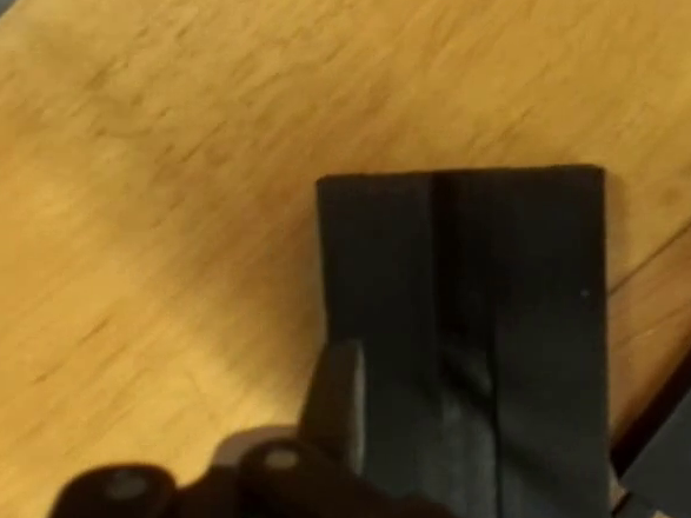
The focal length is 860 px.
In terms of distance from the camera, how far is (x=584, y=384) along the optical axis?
0.635 ft

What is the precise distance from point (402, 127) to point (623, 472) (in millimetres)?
97

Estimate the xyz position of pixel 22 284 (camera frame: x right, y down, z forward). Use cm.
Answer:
(-7.7, 0.6, 21.9)

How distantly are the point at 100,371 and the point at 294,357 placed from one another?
0.048 metres

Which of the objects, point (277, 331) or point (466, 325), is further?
point (277, 331)

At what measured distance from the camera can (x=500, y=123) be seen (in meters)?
0.199

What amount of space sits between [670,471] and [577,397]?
0.030 meters

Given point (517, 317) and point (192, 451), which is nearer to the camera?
point (517, 317)

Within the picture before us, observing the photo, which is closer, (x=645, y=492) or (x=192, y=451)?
(x=645, y=492)

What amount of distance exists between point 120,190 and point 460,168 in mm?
81

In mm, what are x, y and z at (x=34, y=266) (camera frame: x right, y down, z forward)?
(-74, 2, 218)

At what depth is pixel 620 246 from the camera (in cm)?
20.1

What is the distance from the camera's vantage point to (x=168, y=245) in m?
0.213

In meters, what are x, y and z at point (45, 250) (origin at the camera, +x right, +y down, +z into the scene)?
(-0.072, -0.002, 0.217)

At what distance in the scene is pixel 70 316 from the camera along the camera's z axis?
0.219 metres

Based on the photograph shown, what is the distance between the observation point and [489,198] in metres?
0.190

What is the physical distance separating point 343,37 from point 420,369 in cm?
7.8

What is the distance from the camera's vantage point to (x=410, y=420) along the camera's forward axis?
199 mm

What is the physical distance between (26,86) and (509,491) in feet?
0.482

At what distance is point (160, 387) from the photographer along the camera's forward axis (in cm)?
22.1

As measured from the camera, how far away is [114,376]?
221 millimetres
